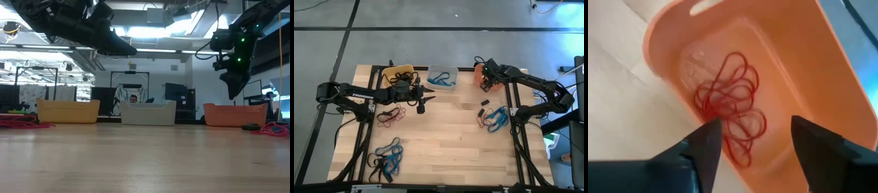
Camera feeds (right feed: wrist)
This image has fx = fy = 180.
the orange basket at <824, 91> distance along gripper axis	0.092 m
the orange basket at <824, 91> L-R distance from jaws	right 0.088 m
